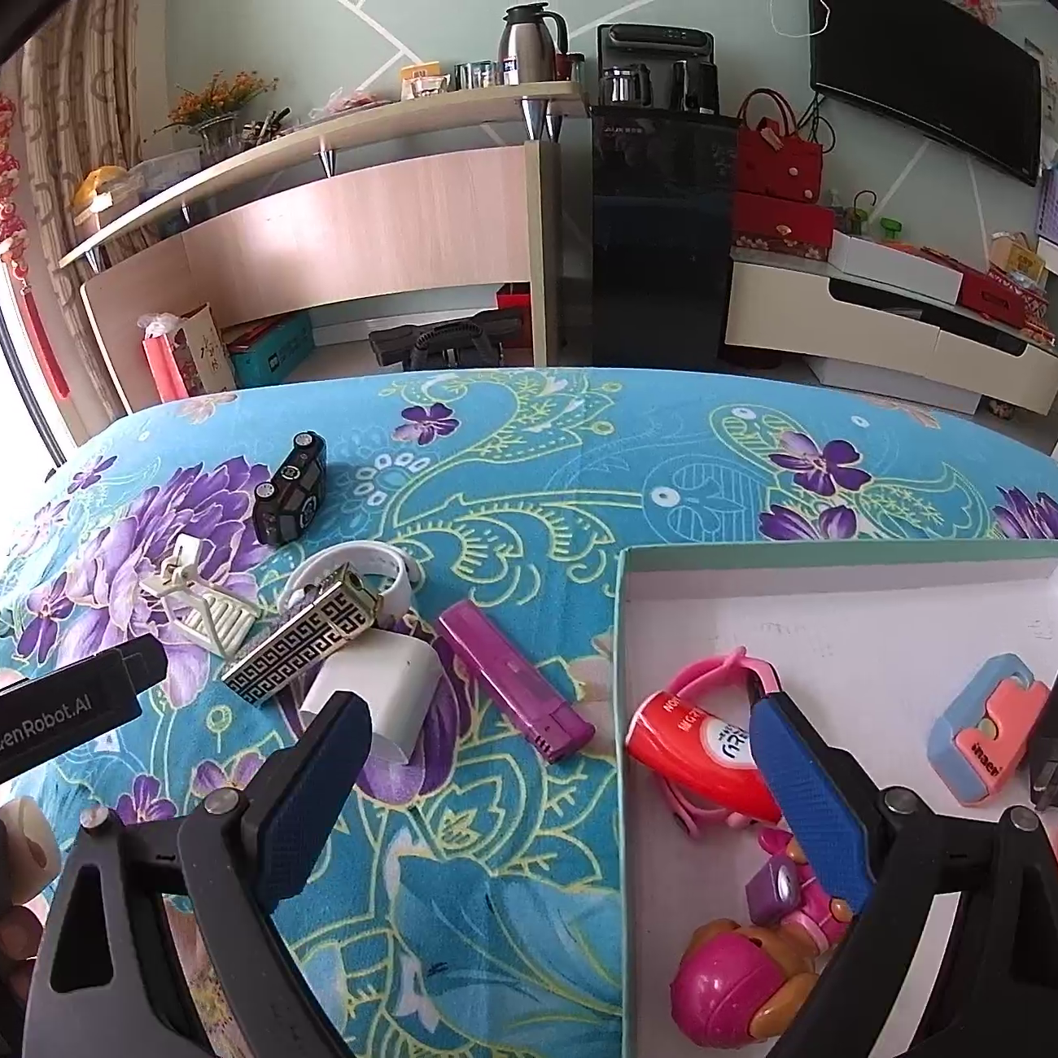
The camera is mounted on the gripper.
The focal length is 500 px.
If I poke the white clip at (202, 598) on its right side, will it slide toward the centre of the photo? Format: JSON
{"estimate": "no"}
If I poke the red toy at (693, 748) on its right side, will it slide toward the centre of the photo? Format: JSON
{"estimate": "yes"}
